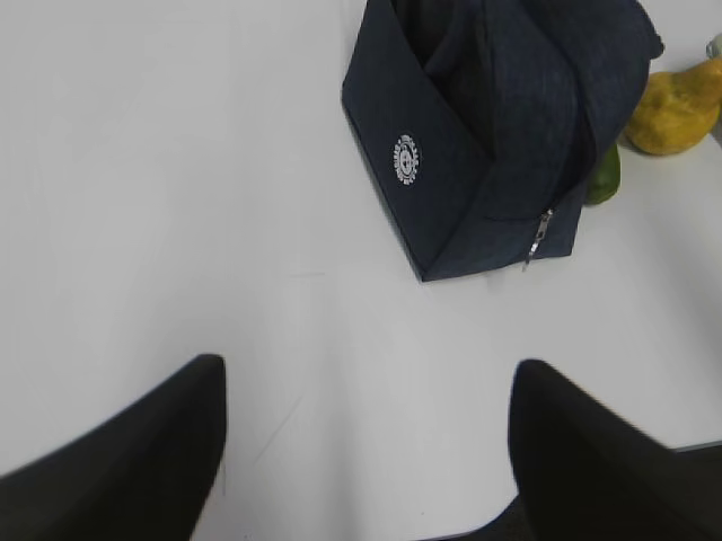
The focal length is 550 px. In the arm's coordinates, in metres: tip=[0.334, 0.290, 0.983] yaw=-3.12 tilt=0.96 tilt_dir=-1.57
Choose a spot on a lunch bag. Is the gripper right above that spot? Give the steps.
Lunch bag: pixel (484, 147)
Going straight down, the gripper lands at: (358, 493)
Error right in the picture ≈ 0.042 m
Error up in the picture ≈ 0.102 m
Picture right, in the arm's axes = (cos(yaw), sin(yaw)) = (cos(-3.12), sin(-3.12)) = (-1.000, -0.022)
Picture up, in the arm's axes = (-sin(yaw), cos(yaw)) = (0.022, -1.000)
Move = error right * picture right + error up * picture up = 0.042 * (-1.000, -0.022) + 0.102 * (0.022, -1.000) = (-0.040, -0.103) m
New position = tip + move = (0.334, 0.290) + (-0.040, -0.103) = (0.294, 0.187) m
Length of the move = sqrt((-0.040)^2 + (-0.103)^2) = 0.110 m
Lined up (within 0.02 m)? 0.110 >= 0.02, so no
